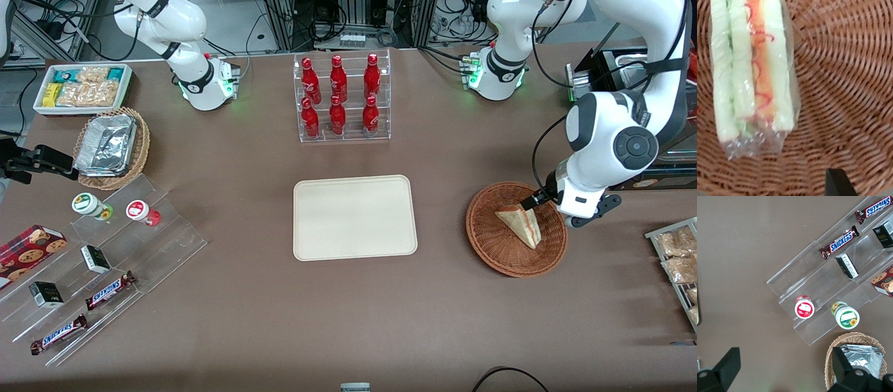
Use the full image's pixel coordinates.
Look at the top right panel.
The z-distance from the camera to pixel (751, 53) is 226 mm.
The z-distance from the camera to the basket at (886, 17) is 302 mm.
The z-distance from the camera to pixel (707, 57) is 312 mm.
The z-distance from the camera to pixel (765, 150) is 218 mm.
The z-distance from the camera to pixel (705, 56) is 311 mm.
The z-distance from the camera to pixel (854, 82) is 324 mm.
